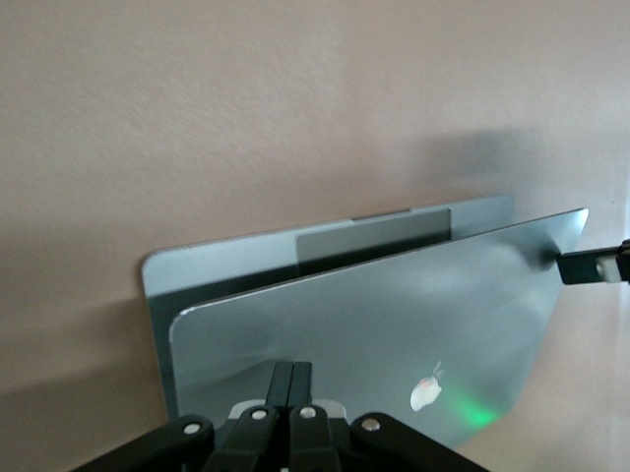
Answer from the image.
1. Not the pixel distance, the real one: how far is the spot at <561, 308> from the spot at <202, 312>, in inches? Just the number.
16.2
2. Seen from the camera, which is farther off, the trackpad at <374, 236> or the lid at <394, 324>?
trackpad
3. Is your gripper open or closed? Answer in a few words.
It looks closed.
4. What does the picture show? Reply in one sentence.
A partly open grey laptop with an apple-shaped logo sits on a plain beige surface, with a black gripper at the bottom of the view and another black tool tip touching the laptop's edge at the right.
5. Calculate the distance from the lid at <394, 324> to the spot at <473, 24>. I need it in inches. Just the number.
9.4
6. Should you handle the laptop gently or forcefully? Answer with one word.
Gently
